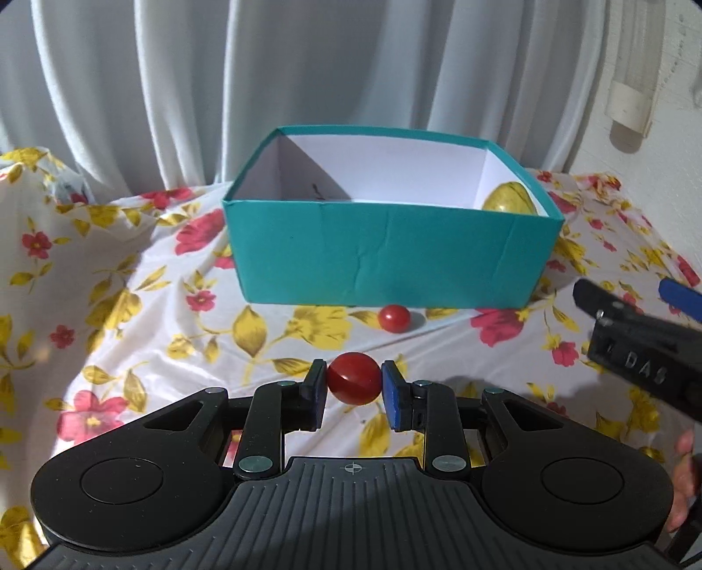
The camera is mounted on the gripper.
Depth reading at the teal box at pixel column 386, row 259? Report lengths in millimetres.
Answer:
263 mm
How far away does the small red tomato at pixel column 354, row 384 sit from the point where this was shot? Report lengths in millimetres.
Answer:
136 mm
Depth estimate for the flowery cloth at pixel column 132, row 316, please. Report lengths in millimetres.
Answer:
281 mm
